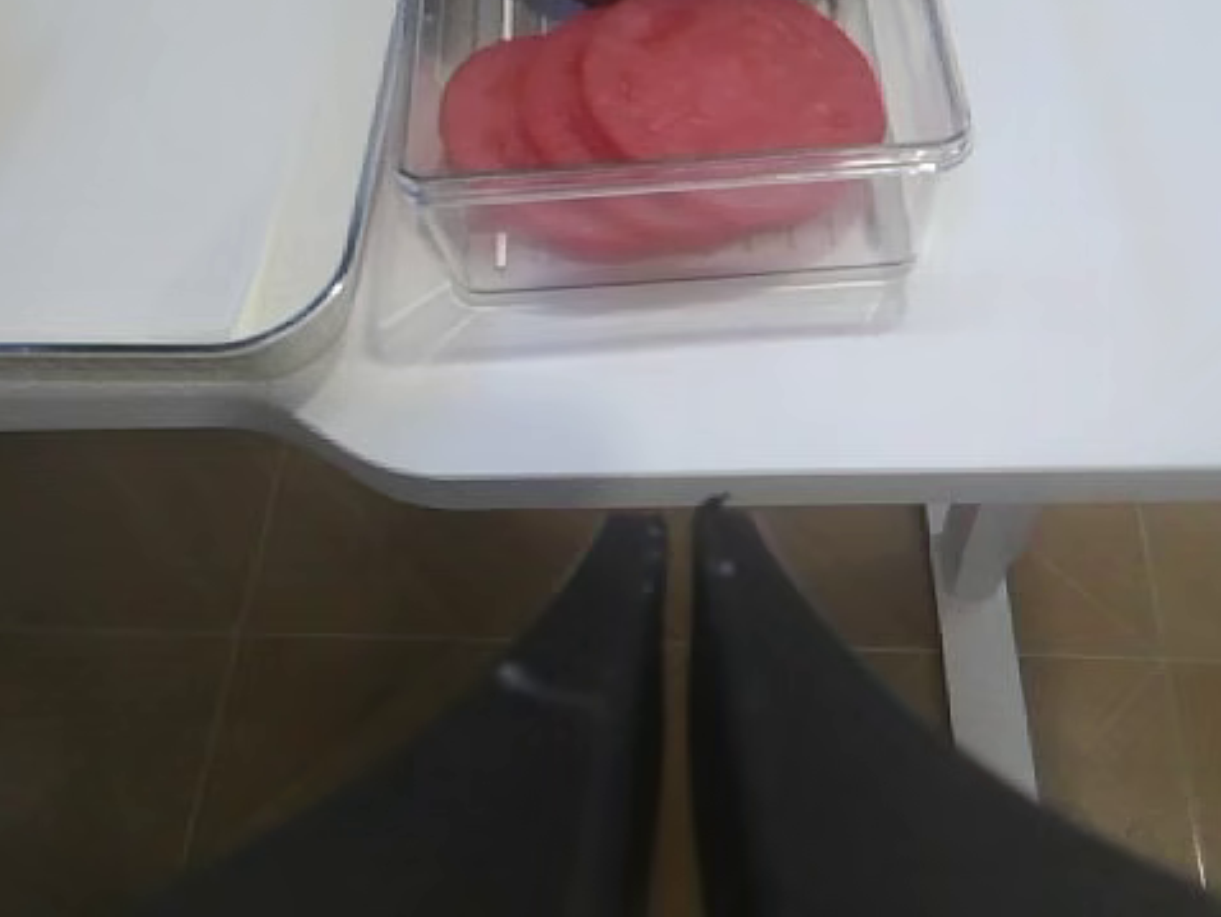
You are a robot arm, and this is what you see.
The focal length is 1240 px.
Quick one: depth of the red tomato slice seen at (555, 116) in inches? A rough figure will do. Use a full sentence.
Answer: The depth of the red tomato slice seen at (555, 116) is 13 inches.
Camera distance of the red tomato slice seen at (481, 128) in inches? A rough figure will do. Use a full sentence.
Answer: From the viewpoint of this photo, the red tomato slice seen at (481, 128) is 13 inches away.
